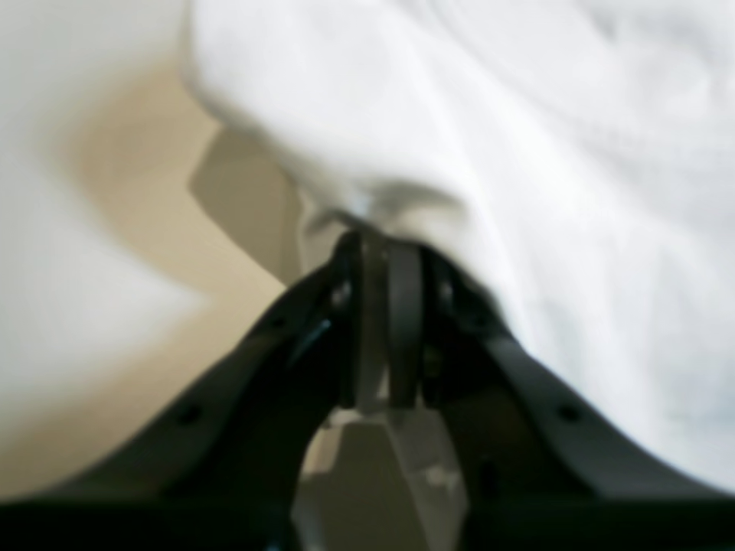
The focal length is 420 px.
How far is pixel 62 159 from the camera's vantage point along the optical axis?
13.0 cm

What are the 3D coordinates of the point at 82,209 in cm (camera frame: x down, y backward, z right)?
(-2.0, -13.0, -8.6)

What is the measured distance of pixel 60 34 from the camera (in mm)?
133

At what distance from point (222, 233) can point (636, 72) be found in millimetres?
151

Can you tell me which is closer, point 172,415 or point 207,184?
point 172,415

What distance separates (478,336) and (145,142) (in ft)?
0.388

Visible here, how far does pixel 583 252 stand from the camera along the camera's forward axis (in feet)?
0.430

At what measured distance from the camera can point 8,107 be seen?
5.12 inches

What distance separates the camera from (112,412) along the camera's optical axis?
12.5 cm

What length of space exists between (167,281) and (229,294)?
0.019m

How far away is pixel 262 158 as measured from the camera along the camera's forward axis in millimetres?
136

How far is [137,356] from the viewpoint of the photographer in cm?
12.8

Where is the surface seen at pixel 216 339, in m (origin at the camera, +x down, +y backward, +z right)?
(0.020, -0.130, -0.046)

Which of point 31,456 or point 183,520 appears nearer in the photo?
point 183,520

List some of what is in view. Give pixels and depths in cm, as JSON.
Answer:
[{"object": "T-shirt", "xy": [575, 190], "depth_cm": 13.3}]

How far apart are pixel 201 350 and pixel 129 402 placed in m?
0.025

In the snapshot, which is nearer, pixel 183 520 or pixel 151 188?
pixel 183 520

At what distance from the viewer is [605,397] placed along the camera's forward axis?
0.129m
